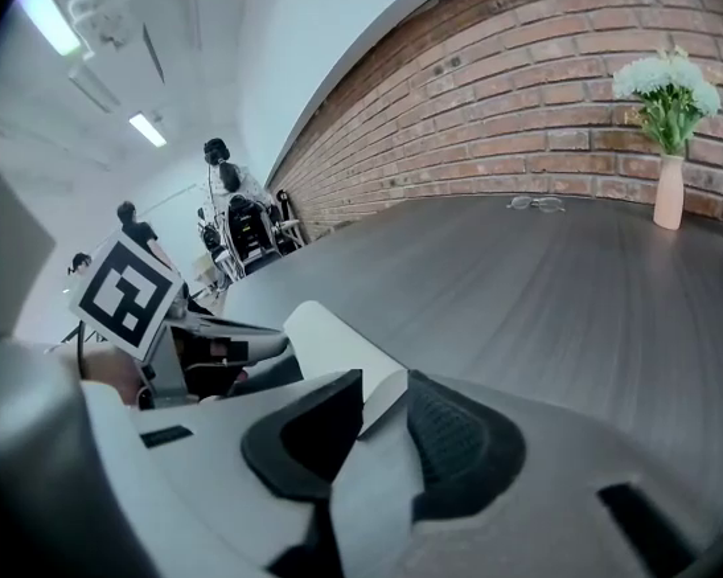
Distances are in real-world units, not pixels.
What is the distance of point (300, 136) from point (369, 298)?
5.845 ft

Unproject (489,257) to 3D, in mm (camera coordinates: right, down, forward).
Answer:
(178, -43, 243)

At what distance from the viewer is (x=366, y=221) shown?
681 mm

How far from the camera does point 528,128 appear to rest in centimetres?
31.1

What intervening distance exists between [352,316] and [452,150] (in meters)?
0.65

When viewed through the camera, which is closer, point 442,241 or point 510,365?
point 510,365

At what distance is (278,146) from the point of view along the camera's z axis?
5.069 ft

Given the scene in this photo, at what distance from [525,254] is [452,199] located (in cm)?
46.3

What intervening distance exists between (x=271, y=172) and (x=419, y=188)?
8.232 feet

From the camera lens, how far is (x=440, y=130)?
0.52 metres

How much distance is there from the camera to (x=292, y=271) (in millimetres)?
481

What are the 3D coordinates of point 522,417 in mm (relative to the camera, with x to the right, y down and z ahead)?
(97, 83, 90)

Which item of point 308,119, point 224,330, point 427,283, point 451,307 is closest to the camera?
point 224,330

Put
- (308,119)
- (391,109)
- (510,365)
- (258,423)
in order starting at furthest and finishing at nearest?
(308,119) → (391,109) → (510,365) → (258,423)

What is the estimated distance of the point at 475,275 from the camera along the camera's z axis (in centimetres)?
22.3

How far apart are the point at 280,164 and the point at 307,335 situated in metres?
2.77

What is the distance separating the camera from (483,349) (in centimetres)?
14.2

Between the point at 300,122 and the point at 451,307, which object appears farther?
the point at 300,122

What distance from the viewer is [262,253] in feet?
4.30

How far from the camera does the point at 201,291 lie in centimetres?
376.1

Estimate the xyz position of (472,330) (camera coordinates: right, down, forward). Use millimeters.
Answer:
(99, 38, 162)

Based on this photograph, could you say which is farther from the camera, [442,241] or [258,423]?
[442,241]

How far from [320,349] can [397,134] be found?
2.839 ft
